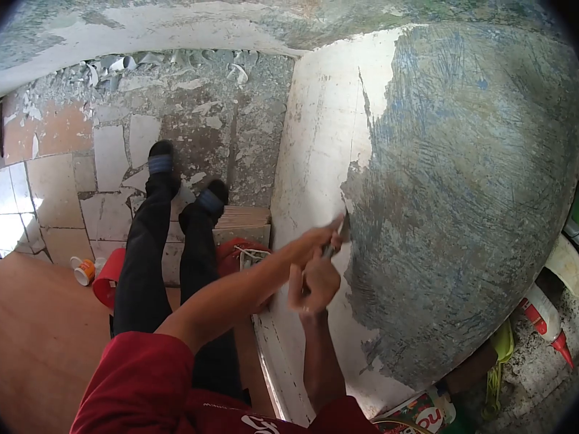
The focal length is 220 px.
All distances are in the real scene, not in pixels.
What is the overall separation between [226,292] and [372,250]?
25.7cm

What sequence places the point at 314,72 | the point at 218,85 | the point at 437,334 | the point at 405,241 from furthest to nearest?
the point at 218,85 → the point at 314,72 → the point at 405,241 → the point at 437,334

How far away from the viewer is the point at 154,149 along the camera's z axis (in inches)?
28.77

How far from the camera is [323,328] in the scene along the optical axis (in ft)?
1.113

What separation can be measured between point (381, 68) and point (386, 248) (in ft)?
1.089

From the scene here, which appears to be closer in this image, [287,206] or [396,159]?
[396,159]

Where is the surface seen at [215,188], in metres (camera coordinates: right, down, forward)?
(-0.315, -0.125, 0.914)

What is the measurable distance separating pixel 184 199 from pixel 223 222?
0.221 metres

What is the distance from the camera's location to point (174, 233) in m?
0.943

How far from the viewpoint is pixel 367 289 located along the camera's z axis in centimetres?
38.3

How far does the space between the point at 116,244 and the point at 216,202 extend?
2.020 feet

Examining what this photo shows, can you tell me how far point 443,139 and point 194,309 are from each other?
406 millimetres

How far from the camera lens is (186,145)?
2.612ft

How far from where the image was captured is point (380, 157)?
0.358 m

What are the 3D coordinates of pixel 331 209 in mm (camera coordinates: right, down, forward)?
(97, -16, 508)

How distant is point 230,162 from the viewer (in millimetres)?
872

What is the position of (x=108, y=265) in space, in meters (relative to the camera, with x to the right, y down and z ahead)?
(-0.851, 0.220, 0.774)

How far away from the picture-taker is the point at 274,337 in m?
0.844

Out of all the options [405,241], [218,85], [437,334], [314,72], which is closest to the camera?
[437,334]

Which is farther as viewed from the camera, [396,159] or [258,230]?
[258,230]

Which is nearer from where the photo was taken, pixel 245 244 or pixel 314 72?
pixel 314 72

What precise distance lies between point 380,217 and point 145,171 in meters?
0.886

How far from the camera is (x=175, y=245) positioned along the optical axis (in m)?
0.987
